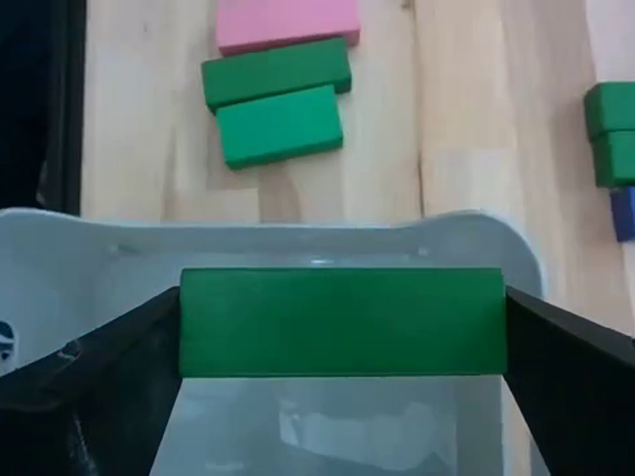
Input: Which of the pink bar or the green block at pixel column 308, row 321 has the larger y coordinate if y increases downward in the image?
Output: the green block
Input: With fake shallow focus locked on the nearest part of the scene, which of the green block at pixel column 308, row 321 or the pink bar would look softer?
Output: the pink bar
Input: Stretching a string straight from the camera to each, which of the green block at pixel column 308, row 321 or the pink bar needs more string?
Output: the pink bar
